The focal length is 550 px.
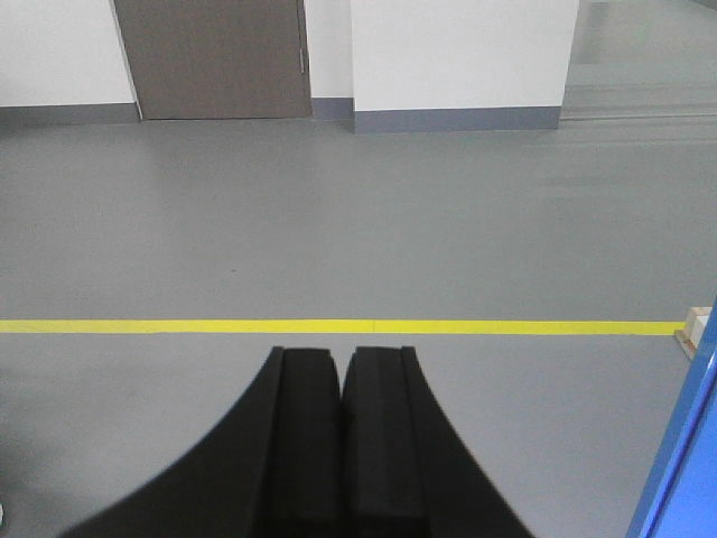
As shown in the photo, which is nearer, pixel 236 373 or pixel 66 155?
pixel 236 373

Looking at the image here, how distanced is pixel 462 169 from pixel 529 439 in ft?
4.410

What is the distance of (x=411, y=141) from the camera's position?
2.572 meters

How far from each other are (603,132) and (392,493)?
2.766 meters

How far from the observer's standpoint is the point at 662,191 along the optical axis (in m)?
2.026

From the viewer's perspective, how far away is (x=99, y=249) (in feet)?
6.242

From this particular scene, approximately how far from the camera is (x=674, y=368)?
1294 mm

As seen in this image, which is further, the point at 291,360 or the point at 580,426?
the point at 580,426

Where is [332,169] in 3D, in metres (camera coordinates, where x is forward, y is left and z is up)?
(2.359, 0.056, 0.317)

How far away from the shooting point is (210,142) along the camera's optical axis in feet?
8.895

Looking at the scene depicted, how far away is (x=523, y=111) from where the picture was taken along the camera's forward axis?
8.533ft

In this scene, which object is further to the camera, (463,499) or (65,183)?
(65,183)

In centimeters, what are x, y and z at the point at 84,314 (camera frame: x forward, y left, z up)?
(159.7, 74.8, -20.3)

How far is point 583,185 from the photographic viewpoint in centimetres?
210.3

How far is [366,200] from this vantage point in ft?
6.899

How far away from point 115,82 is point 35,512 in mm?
2381

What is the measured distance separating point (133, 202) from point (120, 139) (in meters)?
0.796

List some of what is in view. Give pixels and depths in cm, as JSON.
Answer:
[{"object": "brown door", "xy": [214, 57], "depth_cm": 281.9}]
